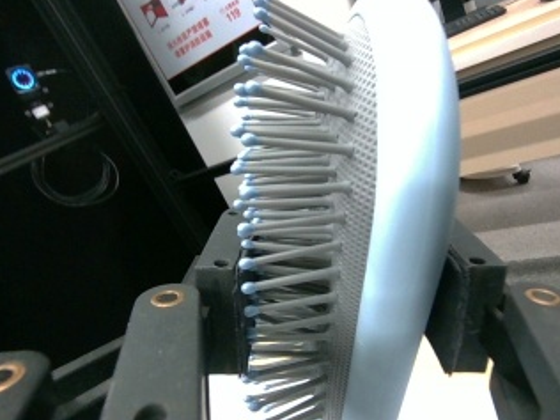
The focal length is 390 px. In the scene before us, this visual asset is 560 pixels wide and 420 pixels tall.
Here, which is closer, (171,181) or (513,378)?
(513,378)

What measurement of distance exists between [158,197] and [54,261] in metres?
0.407

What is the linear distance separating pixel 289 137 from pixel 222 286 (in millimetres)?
36

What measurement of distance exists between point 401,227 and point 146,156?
144.1 centimetres

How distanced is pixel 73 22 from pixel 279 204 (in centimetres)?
143.8

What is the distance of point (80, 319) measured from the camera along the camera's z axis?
132.1cm

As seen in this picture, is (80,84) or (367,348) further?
(80,84)

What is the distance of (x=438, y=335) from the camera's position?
0.086 meters

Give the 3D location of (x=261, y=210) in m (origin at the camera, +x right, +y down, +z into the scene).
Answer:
(-0.004, 0.000, 0.090)

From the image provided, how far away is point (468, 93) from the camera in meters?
0.863

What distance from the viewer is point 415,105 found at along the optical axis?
0.210 ft

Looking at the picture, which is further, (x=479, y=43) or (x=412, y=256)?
(x=479, y=43)

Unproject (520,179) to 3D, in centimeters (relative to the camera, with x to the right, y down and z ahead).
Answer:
(106.3, -13.3, 163.9)

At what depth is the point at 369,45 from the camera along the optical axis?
0.243ft

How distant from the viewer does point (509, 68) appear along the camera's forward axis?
802mm

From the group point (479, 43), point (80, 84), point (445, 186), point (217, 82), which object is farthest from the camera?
point (217, 82)

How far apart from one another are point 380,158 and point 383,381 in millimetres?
45

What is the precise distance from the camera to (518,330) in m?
0.067

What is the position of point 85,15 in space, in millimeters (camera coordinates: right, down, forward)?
(-627, -633, 1273)

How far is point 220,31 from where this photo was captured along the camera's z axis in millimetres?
1347

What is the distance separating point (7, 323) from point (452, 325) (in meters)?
1.412

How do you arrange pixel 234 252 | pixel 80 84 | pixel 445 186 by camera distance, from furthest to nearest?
pixel 80 84, pixel 234 252, pixel 445 186

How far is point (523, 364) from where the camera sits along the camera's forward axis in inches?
2.49
